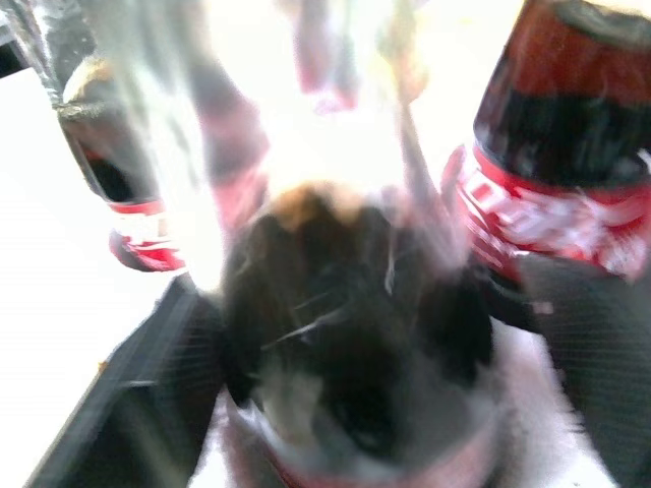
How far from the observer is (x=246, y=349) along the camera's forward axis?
0.08 m

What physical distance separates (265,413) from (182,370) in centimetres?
2.0

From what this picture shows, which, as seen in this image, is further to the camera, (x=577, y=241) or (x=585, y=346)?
(x=577, y=241)

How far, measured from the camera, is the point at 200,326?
7.3 centimetres

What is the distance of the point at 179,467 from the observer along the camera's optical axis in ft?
0.22

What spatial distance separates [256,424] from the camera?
7.8cm

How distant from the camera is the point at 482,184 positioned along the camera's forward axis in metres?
0.11

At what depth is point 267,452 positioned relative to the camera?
79 mm

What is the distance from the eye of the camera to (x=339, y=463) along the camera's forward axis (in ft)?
0.24

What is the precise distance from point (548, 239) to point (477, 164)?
0.03 metres

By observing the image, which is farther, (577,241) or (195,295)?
(577,241)

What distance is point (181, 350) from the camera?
0.07 meters

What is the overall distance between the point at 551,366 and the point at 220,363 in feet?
0.21

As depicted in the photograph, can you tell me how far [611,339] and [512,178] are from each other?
0.06 m

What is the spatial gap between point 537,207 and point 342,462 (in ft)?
0.27

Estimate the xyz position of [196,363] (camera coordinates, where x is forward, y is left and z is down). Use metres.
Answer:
(0.070, 0.022, 0.021)

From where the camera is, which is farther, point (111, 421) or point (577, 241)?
point (577, 241)

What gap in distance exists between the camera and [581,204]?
0.343 ft

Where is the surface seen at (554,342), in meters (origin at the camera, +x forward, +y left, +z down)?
(0.075, -0.044, 0.019)

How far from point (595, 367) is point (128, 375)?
0.07 meters

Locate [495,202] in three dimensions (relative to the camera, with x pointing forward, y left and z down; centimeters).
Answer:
(10.9, -4.8, -1.1)
